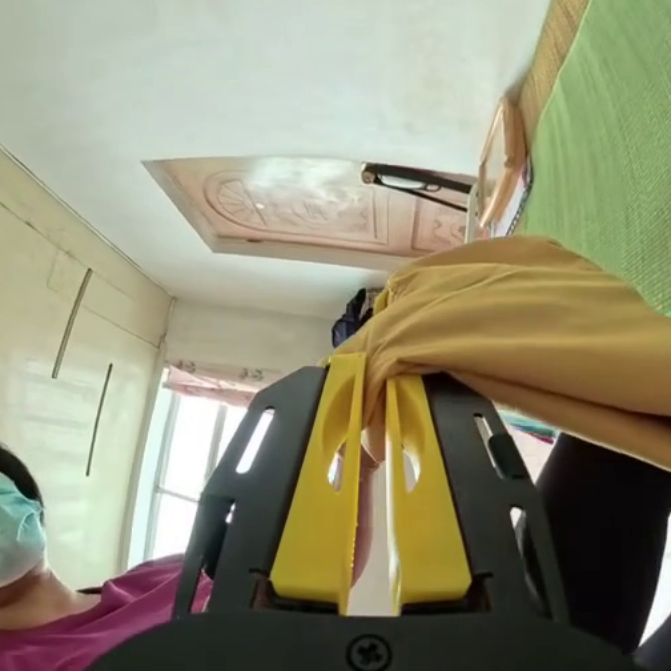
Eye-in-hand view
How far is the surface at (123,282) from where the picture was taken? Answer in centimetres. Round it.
302
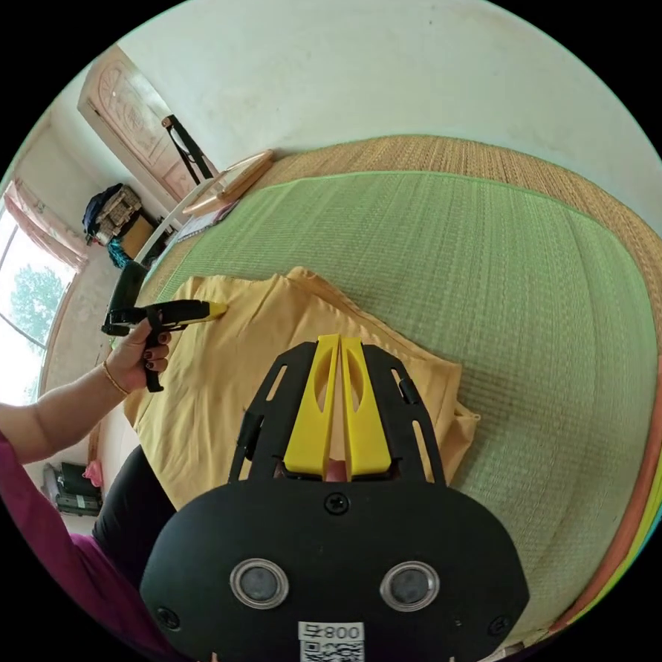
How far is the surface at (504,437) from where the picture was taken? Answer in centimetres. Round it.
14
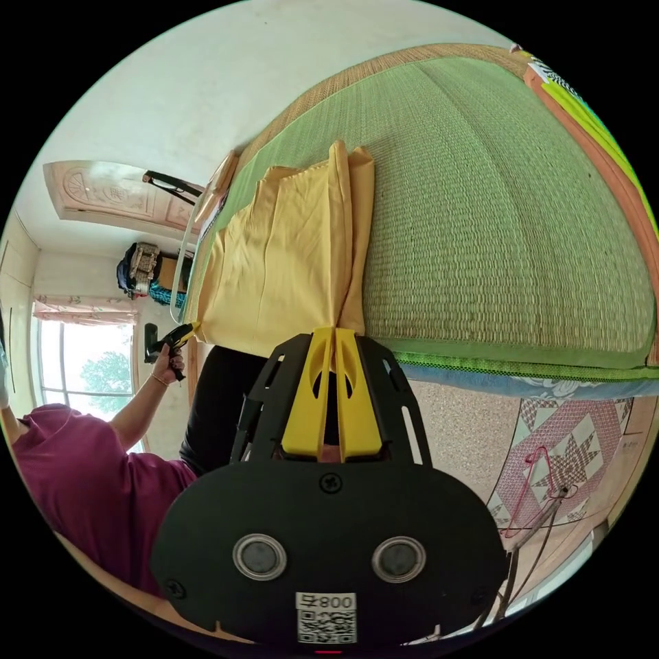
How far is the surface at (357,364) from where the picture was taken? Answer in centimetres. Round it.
9
